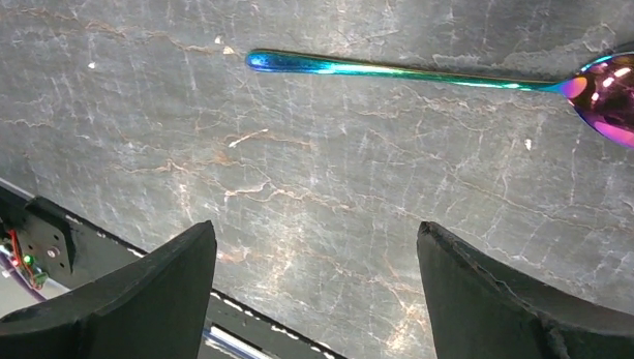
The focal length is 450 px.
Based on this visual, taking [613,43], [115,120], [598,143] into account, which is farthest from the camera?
[115,120]

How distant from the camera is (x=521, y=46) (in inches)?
7.42

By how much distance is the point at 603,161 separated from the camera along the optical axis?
0.655ft

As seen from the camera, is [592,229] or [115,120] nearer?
[592,229]

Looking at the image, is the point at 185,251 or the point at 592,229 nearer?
the point at 185,251

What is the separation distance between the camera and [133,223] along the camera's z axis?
37.2 cm

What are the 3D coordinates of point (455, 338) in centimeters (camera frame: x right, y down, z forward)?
(3.4, 3.9, 10.8)

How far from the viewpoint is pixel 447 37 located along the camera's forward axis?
199mm

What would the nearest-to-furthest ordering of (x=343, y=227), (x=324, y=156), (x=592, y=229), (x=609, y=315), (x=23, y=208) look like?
(x=609, y=315) < (x=592, y=229) < (x=324, y=156) < (x=343, y=227) < (x=23, y=208)

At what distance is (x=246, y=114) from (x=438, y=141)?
0.112 meters

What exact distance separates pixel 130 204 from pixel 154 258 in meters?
0.274

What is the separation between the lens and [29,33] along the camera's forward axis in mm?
304

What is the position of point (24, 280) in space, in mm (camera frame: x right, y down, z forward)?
(-327, 113, 498)

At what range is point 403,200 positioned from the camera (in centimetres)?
25.3

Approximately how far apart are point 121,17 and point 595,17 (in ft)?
0.804

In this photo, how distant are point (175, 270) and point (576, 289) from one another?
0.221m

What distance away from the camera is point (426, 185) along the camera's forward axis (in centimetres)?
24.2

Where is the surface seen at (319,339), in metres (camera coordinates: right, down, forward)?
(0.002, 0.127, 0.353)

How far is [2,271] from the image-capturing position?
0.508 meters

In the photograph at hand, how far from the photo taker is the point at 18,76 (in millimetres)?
332

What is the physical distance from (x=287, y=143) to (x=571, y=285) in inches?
6.93

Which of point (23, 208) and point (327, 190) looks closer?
point (327, 190)

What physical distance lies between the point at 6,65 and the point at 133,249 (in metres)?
0.174
